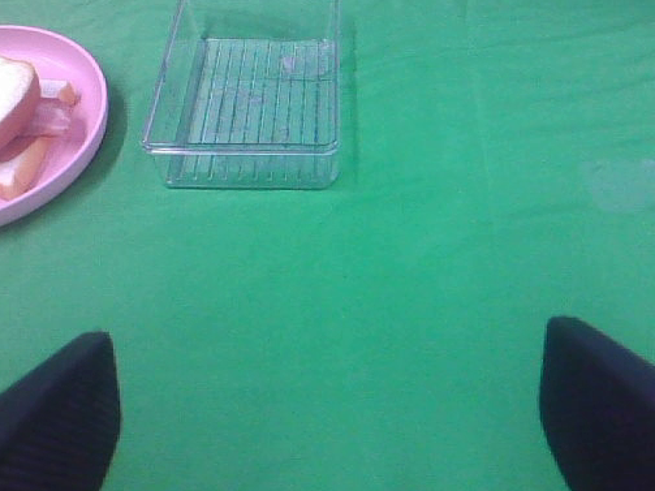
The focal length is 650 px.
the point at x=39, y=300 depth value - 41 cm
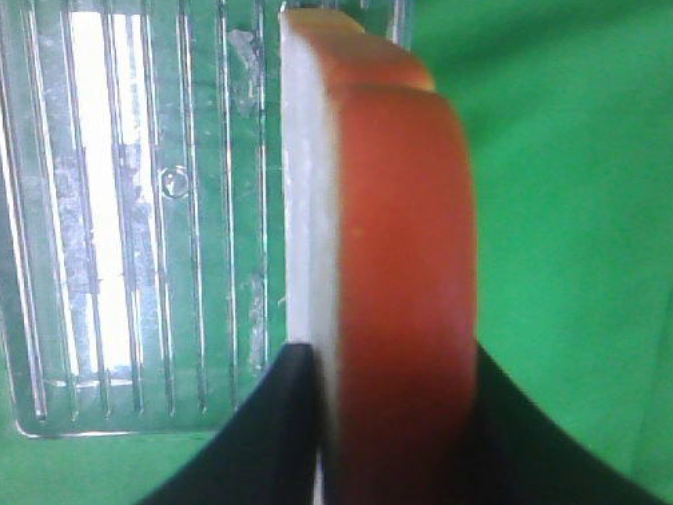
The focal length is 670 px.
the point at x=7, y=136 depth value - 21 cm
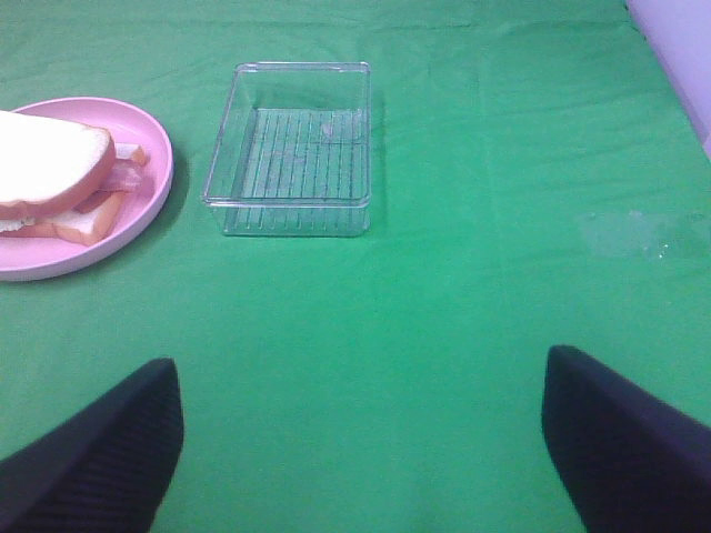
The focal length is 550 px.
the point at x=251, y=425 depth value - 36 cm
